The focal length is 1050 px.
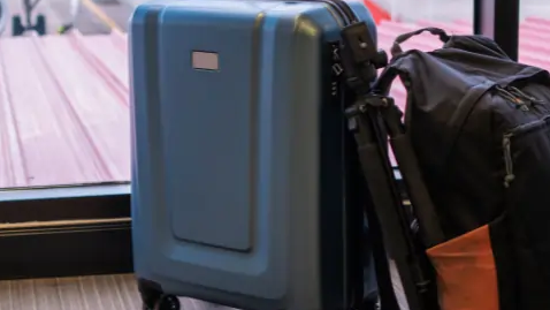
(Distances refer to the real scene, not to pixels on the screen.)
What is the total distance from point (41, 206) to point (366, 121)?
31.3 inches

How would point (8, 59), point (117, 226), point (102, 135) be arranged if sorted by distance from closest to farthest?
1. point (117, 226)
2. point (102, 135)
3. point (8, 59)

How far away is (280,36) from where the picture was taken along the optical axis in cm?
166

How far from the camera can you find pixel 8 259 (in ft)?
6.98

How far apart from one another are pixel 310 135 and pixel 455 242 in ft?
0.92

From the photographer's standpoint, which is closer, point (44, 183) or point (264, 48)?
point (264, 48)

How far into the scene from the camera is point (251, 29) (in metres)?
1.69

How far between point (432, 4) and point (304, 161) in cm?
667

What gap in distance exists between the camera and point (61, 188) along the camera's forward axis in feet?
7.18

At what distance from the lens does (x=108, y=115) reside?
6.05m

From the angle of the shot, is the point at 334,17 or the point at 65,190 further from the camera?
the point at 65,190

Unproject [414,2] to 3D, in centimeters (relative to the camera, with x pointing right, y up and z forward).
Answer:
(109, 119, 821)

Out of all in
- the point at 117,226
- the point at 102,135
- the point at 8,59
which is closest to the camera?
the point at 117,226

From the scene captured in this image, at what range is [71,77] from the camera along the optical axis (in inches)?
288

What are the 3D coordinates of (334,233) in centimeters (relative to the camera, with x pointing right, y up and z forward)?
(10, -13, 172)

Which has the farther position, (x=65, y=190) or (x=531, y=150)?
(x=65, y=190)

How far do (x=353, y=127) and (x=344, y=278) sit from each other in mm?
262

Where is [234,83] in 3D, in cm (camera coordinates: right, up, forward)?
(-7, 12, 173)

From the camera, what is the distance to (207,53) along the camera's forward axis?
5.72ft

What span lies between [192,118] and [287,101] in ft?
0.64

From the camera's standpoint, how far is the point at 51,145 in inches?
209

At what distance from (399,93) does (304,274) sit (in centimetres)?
364

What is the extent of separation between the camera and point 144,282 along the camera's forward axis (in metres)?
1.90
